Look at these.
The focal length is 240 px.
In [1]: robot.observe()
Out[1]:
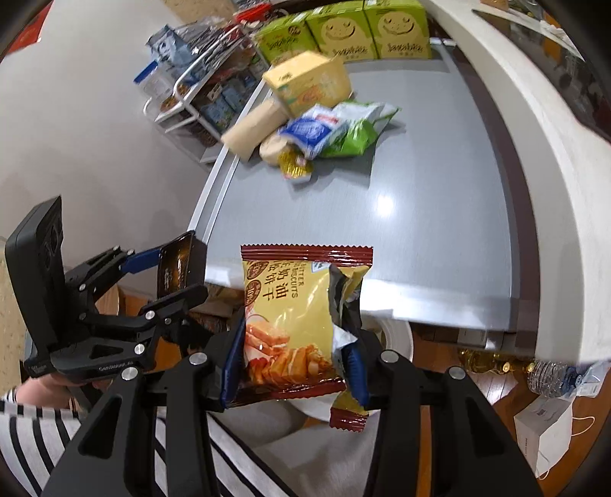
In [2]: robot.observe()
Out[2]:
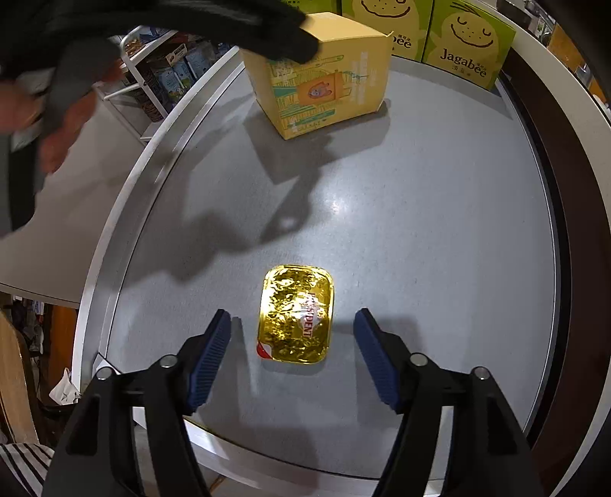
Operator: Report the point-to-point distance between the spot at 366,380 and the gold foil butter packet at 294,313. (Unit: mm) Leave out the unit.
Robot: 57
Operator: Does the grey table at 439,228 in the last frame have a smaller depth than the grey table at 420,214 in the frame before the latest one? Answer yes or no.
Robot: Yes.
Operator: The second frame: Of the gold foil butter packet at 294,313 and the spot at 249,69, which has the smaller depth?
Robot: gold foil butter packet at 294,313
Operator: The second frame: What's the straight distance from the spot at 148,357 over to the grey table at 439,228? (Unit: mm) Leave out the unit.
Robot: 214
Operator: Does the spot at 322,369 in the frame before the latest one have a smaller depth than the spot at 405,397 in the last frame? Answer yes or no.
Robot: No.
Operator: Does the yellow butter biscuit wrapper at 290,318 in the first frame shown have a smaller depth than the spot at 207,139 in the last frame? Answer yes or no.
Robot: Yes.
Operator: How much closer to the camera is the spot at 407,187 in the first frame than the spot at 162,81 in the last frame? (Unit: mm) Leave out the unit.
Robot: 235
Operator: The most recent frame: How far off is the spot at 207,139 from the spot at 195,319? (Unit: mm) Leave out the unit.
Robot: 148
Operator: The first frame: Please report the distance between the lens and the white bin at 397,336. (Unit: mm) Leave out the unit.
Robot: 409
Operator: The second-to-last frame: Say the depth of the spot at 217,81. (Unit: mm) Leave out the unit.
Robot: 635
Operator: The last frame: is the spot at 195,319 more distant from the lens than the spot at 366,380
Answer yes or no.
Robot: Yes.
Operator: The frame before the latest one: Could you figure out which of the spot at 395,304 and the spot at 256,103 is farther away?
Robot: spot at 256,103
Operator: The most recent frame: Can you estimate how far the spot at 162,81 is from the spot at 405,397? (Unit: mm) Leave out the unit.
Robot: 780
